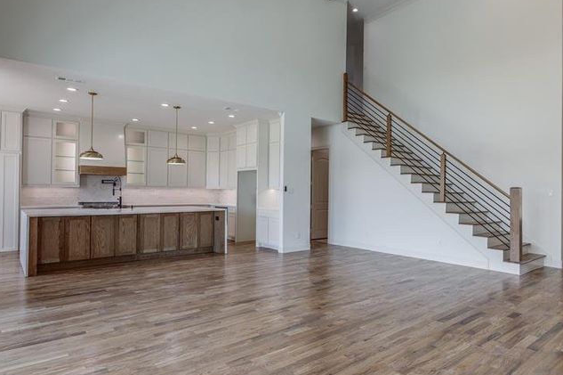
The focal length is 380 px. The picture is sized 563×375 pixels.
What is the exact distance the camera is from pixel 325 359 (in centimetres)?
280

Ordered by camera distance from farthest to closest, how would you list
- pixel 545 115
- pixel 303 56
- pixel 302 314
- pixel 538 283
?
pixel 303 56
pixel 545 115
pixel 538 283
pixel 302 314

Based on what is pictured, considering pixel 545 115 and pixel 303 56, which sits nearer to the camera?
pixel 545 115

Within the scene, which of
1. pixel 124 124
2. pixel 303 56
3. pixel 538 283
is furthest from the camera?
pixel 124 124

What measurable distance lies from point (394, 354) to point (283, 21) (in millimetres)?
6556

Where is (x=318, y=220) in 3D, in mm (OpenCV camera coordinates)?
(1025, 871, 10058)

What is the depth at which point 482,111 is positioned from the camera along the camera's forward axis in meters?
7.07

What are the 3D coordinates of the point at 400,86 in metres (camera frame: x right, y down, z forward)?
(2.83, -2.36, 8.74)

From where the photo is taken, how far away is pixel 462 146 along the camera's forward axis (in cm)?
741

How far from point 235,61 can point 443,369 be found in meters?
5.82

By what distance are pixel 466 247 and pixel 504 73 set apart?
3.31 m

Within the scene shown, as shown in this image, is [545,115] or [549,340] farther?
[545,115]

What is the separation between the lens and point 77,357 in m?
2.94

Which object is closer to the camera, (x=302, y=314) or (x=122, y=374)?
(x=122, y=374)

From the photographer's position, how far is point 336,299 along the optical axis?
4299 mm

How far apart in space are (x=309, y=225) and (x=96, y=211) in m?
3.95

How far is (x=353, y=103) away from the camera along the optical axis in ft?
30.4

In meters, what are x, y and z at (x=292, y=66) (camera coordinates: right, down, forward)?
(0.24, -2.44, 7.67)

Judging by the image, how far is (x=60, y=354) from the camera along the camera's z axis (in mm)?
2995

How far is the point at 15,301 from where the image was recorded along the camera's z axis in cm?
442

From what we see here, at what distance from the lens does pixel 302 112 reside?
25.9 feet

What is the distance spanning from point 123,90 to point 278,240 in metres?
3.94

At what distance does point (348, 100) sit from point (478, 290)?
17.7ft
